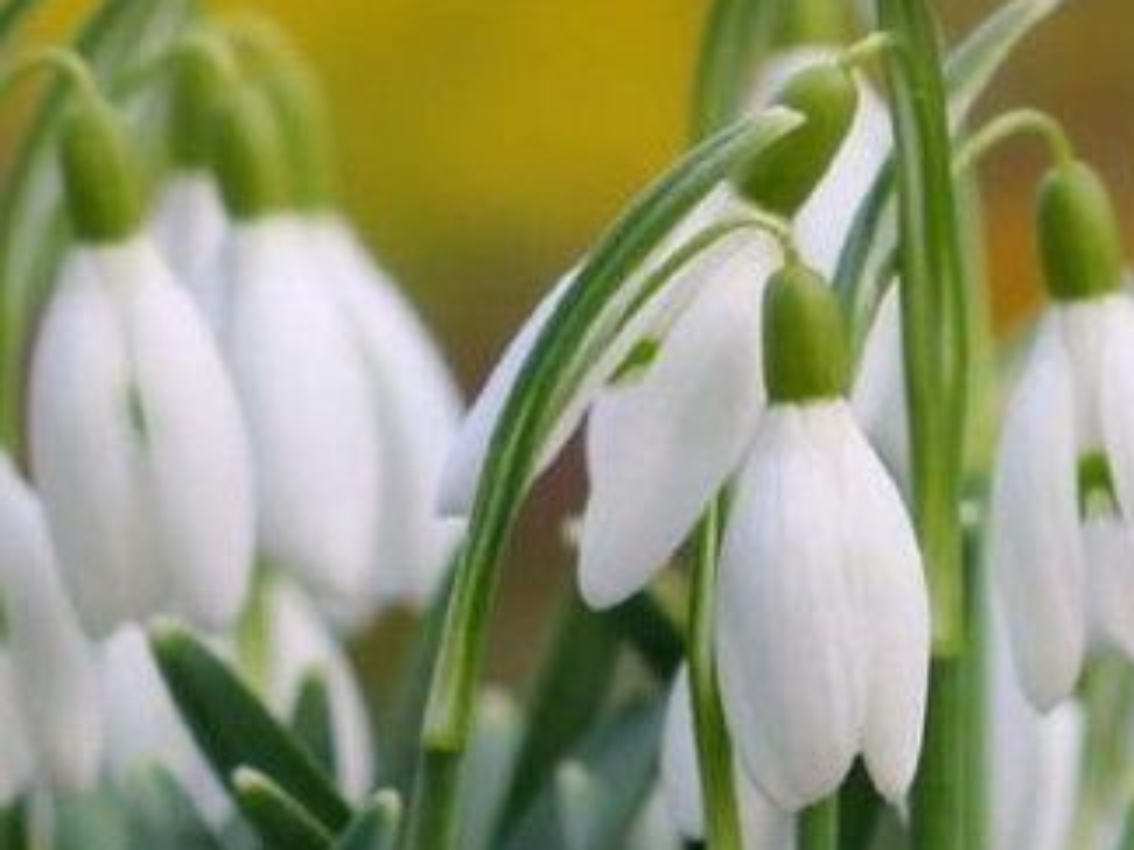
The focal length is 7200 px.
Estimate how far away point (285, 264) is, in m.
0.403
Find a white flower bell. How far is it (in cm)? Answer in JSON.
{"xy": [131, 414], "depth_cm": 38.1}
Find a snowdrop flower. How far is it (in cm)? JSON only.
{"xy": [1111, 484], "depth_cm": 37.2}
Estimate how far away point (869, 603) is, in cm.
33.5
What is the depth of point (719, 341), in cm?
33.9
